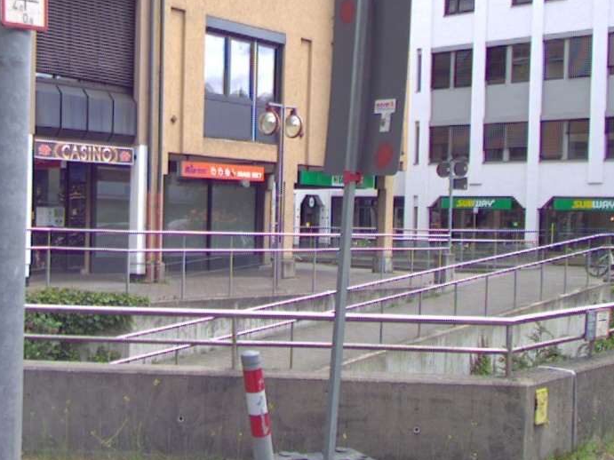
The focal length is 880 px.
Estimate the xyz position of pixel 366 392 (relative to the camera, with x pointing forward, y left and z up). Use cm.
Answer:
(1452, -88, -250)

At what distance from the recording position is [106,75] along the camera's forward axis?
18.8 metres

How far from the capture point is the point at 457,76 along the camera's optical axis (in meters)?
42.9

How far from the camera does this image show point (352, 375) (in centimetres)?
1554

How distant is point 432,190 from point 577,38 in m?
8.61

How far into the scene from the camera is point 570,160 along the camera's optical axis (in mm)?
39896

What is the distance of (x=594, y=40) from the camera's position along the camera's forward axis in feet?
129

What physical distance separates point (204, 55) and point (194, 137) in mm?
1915

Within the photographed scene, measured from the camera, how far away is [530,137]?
40841 millimetres

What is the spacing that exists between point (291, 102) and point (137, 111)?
551cm

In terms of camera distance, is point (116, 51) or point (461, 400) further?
point (116, 51)

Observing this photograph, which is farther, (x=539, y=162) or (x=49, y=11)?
(x=539, y=162)

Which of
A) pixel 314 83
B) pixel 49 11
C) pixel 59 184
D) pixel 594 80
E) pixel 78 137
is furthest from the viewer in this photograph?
pixel 594 80

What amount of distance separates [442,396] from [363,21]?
12009 mm

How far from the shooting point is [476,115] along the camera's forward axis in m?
41.9

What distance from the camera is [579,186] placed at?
39727 millimetres

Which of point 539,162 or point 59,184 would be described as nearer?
point 59,184

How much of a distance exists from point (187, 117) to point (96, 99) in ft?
9.06

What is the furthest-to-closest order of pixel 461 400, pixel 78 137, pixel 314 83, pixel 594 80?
pixel 594 80 > pixel 314 83 > pixel 78 137 > pixel 461 400

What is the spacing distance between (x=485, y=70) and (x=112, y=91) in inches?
1031

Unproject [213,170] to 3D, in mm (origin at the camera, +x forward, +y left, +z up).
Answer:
(21441, 2305, 1395)

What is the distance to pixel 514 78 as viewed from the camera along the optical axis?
41.2m

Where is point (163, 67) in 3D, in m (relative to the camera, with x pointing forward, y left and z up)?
(19.77, 3.25, 3.54)
